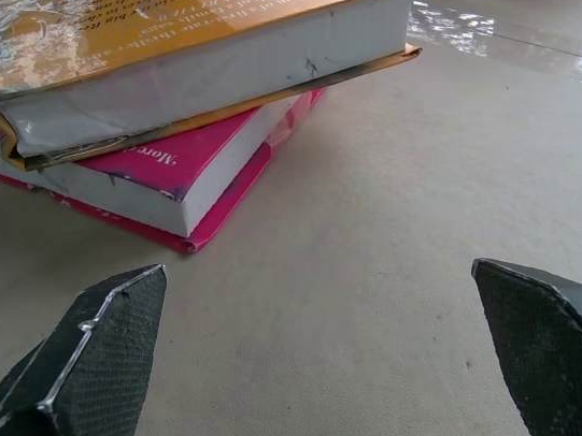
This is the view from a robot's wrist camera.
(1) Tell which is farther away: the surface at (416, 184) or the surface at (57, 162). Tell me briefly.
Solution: the surface at (416, 184)
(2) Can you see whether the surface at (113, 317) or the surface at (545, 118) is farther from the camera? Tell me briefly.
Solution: The surface at (545, 118), I'd say.
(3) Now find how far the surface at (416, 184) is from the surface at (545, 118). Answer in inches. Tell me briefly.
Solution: 3.5 in or so.
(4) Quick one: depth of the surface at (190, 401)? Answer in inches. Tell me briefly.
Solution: Roughly 4.5 in from the viewpoint.
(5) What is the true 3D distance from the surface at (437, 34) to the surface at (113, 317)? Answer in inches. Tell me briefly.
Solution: Around 10.6 in.
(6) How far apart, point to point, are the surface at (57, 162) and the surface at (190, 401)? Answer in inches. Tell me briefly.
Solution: ~3.2 in
